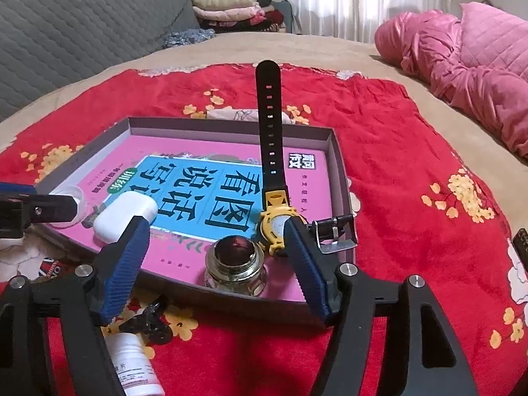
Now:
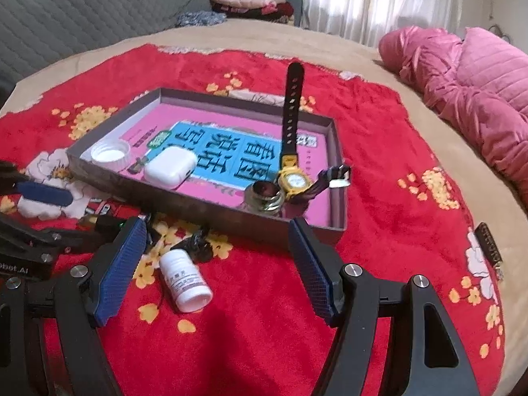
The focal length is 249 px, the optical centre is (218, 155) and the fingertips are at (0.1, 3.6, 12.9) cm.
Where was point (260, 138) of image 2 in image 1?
[242, 167]
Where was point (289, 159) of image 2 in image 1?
[275, 195]
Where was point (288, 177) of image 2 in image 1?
[273, 221]
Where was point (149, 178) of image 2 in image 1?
[98, 235]
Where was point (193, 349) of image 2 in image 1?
out of view
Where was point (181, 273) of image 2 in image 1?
[123, 366]
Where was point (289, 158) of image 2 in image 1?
[274, 194]
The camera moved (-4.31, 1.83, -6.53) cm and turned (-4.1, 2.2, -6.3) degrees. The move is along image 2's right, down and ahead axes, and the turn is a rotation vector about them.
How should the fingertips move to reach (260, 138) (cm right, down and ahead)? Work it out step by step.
In image 1: (242, 167)
Lens distortion: small
Without the rotation = (242, 167) rotated by (4.1, -2.2, 6.3) degrees = (232, 151)
Parallax in x = 232 - 260 = -28 px
Pixels from centre = 232 - 218 = 14 px
Depth = (focal length * move right - pixels from centre * move ahead) / parallax = (249 * (-4.31) - 14 * (-6.53)) / (-28) = (-1073.19 - (-91.42)) / (-28) = -981.77 / (-28) = 35.1 cm
Right of the camera = (x - centre x) * depth / focal length = (260 - 218) * 35.1 / 249 = 5.9 cm
Down from the camera = (y - centre y) * depth / focal length = (138 - 155) * 35.1 / 249 = -2.4 cm
Offset = (right, down, depth) - fingertips = (5.9, -2.4, 35.1) - (0.1, 3.6, 12.9) = (5.8, -6.0, 22.2) cm
Between the fingers? no
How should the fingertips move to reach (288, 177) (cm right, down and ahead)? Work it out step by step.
In image 1: (273, 221)
Lens distortion: small
Without the rotation = (273, 221) rotated by (4.1, -2.2, 6.3) degrees = (256, 207)
Parallax in x = 256 - 288 = -32 px
Pixels from centre = 256 - 218 = 38 px
Depth = (focal length * move right - pixels from centre * move ahead) / parallax = (249 * (-4.31) - 38 * (-6.53)) / (-32) = (-1073.19 - (-248.14)) / (-32) = -825.05 / (-32) = 25.8 cm
Right of the camera ~ 7.4 cm
Down from the camera ~ 2.4 cm
Offset = (right, down, depth) - fingertips = (7.4, 2.4, 25.8) - (0.1, 3.6, 12.9) = (7.3, -1.2, 12.9) cm
Between the fingers? no
